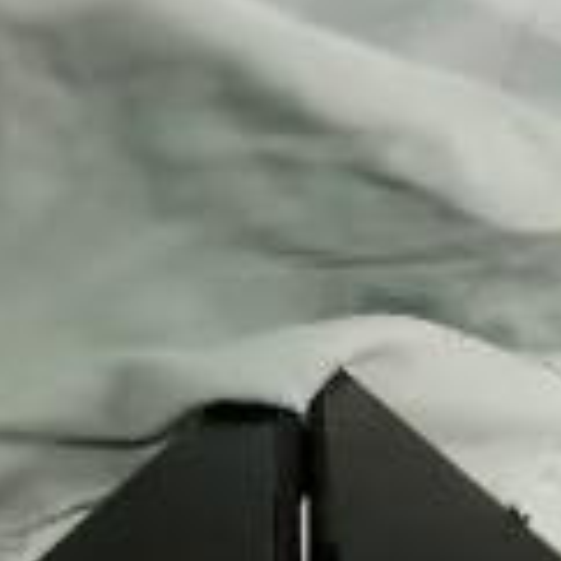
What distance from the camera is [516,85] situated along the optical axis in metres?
0.314

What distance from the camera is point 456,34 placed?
0.292m

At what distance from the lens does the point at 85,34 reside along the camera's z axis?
0.741ft

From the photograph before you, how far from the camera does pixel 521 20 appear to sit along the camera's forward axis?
30.5cm

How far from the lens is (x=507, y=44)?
305mm

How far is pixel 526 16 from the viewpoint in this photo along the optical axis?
0.306 meters

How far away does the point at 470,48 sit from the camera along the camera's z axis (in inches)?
11.68

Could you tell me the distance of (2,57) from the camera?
0.721 feet
